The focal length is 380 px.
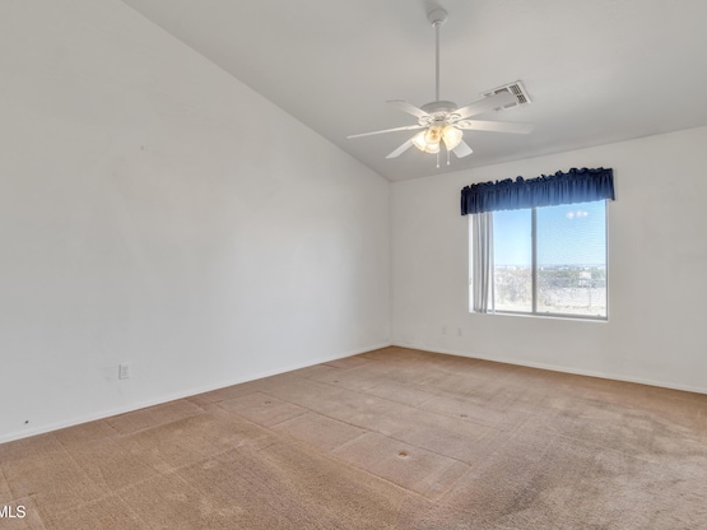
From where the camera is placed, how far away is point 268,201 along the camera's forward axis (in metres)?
4.72

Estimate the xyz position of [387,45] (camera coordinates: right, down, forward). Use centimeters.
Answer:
(30, -196, 344)

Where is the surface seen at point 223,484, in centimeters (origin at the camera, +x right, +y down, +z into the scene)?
(-79, 134, 232)

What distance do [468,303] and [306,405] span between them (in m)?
3.04

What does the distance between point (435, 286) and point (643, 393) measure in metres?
2.80

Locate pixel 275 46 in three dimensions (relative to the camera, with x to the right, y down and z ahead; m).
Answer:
(-0.77, -2.14, 3.75)

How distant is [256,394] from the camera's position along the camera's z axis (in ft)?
13.1

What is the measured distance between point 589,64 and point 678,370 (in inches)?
129

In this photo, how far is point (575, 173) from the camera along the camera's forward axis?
4732mm

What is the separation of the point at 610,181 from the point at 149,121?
16.5ft

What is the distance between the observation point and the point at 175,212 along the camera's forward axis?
387 cm

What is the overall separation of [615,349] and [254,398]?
13.5 feet

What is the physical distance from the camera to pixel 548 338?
503 centimetres

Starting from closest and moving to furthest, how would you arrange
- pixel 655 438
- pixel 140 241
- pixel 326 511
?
1. pixel 326 511
2. pixel 655 438
3. pixel 140 241

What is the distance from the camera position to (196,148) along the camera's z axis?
159 inches

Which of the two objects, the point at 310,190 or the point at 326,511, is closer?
the point at 326,511

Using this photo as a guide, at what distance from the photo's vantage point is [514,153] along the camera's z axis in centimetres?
507

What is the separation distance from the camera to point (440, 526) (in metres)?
1.97

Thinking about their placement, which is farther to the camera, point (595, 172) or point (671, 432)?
point (595, 172)

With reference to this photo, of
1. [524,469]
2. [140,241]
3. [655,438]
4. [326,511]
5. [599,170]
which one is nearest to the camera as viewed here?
[326,511]

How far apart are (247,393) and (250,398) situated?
0.17 m

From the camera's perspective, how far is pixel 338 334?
18.4ft

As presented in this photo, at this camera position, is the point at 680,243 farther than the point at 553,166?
No
